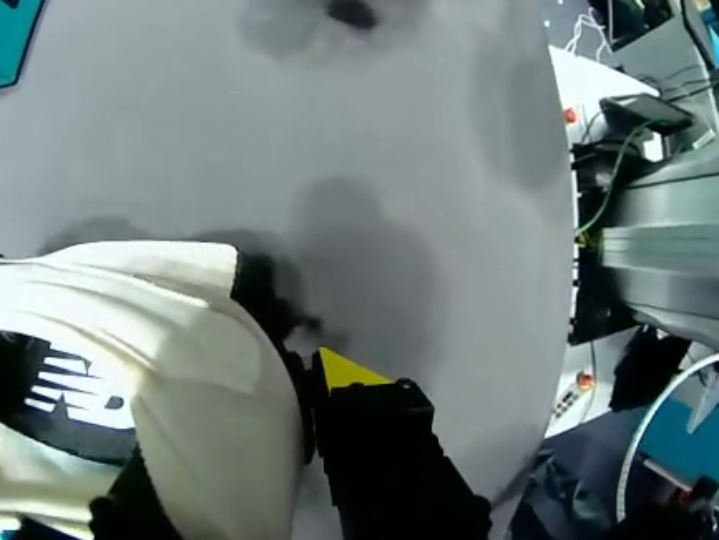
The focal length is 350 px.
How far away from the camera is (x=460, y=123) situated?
302 millimetres

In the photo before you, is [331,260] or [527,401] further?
[527,401]

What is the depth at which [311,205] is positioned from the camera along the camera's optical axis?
11.22 inches

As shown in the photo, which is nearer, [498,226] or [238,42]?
[238,42]

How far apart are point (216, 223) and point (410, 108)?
0.653 ft

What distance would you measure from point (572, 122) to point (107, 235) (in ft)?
2.52

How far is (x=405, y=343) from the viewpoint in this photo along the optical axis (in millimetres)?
314

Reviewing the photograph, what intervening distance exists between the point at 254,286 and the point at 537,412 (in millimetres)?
349

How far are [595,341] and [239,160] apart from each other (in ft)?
2.53

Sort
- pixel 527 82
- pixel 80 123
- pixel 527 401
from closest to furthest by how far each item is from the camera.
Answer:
pixel 80 123, pixel 527 82, pixel 527 401

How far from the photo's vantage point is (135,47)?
23.4cm

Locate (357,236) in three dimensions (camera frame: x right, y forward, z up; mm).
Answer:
(-1, 295, 28)

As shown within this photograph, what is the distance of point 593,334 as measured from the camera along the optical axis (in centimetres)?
64.0

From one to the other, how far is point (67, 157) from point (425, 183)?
342mm

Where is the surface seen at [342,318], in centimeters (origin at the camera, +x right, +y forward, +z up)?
(-1.4, 30.1, -4.1)

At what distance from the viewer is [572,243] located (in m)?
0.34

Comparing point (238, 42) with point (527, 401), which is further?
point (527, 401)

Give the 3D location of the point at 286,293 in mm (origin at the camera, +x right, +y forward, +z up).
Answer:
(-60, 289, -20)

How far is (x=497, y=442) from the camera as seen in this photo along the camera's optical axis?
351 millimetres

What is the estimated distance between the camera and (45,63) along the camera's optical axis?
0.21 metres

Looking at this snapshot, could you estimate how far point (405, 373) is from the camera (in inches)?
12.48

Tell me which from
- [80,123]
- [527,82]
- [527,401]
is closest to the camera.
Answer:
[80,123]

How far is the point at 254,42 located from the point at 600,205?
691mm
